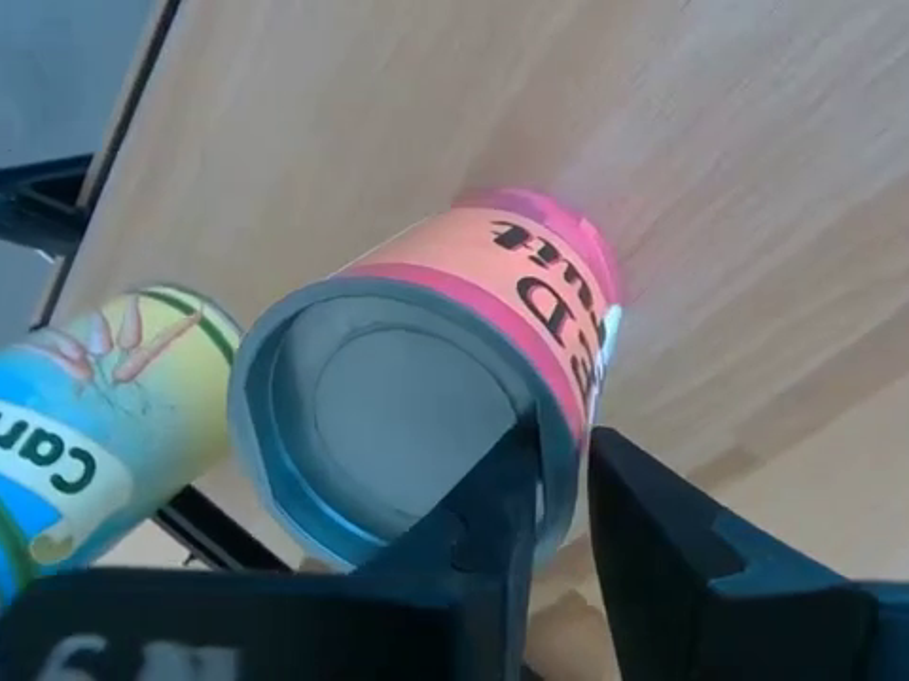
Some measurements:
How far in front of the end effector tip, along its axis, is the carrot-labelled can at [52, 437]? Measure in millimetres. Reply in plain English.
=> Moving straight along its axis, the tool tip reaches the level of the carrot-labelled can at [52, 437] after 37 mm.
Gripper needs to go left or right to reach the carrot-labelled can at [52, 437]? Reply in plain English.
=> To grasp the carrot-labelled can at [52, 437], the jaws have to slide left.
